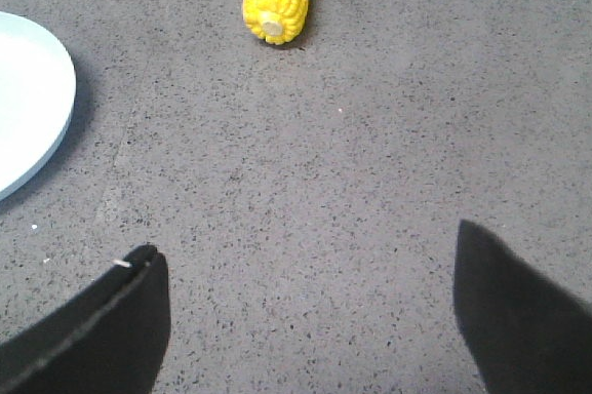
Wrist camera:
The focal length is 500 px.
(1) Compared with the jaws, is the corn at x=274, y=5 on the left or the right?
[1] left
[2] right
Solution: 1
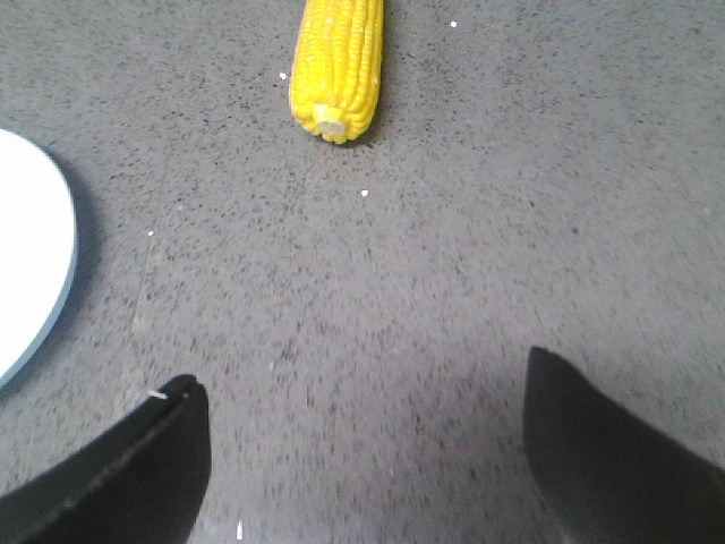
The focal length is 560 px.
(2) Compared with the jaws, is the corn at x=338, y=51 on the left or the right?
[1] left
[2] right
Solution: 1
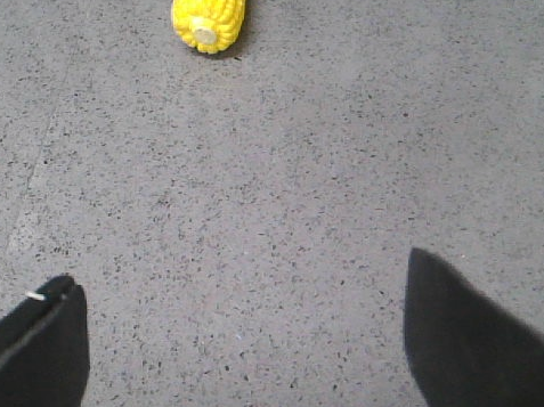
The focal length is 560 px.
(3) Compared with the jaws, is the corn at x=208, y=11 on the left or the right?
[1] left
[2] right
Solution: 1
